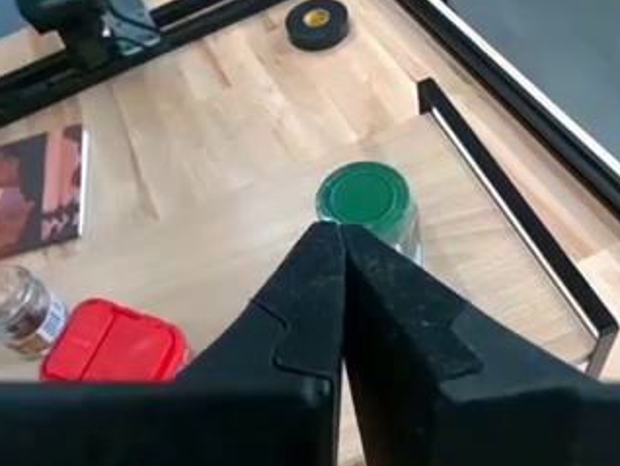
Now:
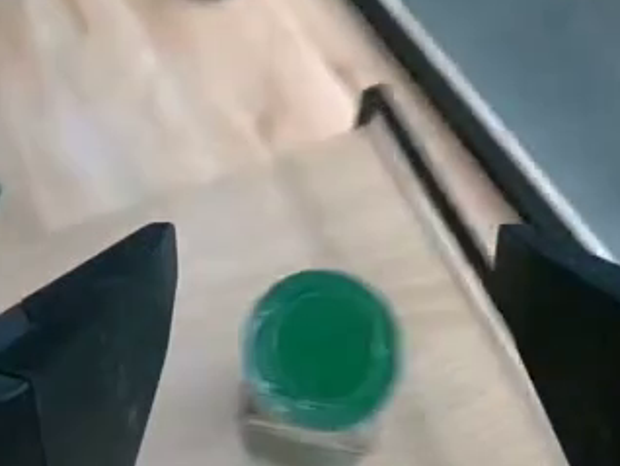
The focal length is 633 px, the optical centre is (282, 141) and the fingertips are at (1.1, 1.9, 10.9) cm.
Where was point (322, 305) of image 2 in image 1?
[364, 177]
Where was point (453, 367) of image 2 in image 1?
[494, 264]
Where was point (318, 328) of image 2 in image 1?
[362, 188]
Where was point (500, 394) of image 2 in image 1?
[530, 281]
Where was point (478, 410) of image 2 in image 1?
[513, 290]
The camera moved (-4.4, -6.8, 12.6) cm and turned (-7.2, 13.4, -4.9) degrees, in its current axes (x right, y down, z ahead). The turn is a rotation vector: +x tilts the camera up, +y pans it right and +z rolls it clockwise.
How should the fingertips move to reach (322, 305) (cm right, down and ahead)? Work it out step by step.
In image 1: (364, 177)
Lens distortion: small
With the camera's turn undone = (364, 177) rotated by (7.2, -13.4, 4.9) degrees = (215, 98)
Disparity in y = 98 − 305 = -207 px
Pixels from centre = 98 − 141 = -43 px
Depth = (focal length × move down − pixels from centre × move ahead) ÷ disparity = (633 × (-6.8) − (-43) × 12.6) ÷ (-207) = (-4304.4 − (-541.8)) ÷ (-207) = -3762.6 ÷ (-207) = 18.2 cm
Right of the camera = (x − centre x) × depth ÷ focal length = (322 − 282) × 18.2 ÷ 633 = 1.2 cm
Down from the camera = (y − centre y) × depth ÷ focal length = (305 − 141) × 18.2 ÷ 633 = 4.7 cm
Offset = (right, down, depth) − fingertips = (1.2, 4.7, 18.2) − (1.1, 1.9, 10.9) = (0.1, 2.8, 7.3) cm
Between the fingers? no
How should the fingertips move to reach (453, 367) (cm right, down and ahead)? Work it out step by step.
In image 1: (494, 264)
Lens distortion: small
With the camera's turn undone = (494, 264) rotated by (7.2, -13.4, 4.9) degrees = (329, 189)
Disparity in y = 189 − 367 = -178 px
Pixels from centre = 189 − 141 = 48 px
Depth = (focal length × move down − pixels from centre × move ahead) ÷ disparity = (633 × (-6.8) − 48 × 12.6) ÷ (-178) = (-4304.4 − 604.8) ÷ (-178) = -4909.2 ÷ (-178) = 27.6 cm
Right of the camera = (x − centre x) × depth ÷ focal length = (453 − 282) × 27.6 ÷ 633 = 7.5 cm
Down from the camera = (y − centre y) × depth ÷ focal length = (367 − 141) × 27.6 ÷ 633 = 9.9 cm
Offset = (right, down, depth) − fingertips = (7.5, 9.9, 27.6) − (1.1, 1.9, 10.9) = (6.4, 8.0, 16.7) cm
Between the fingers? no
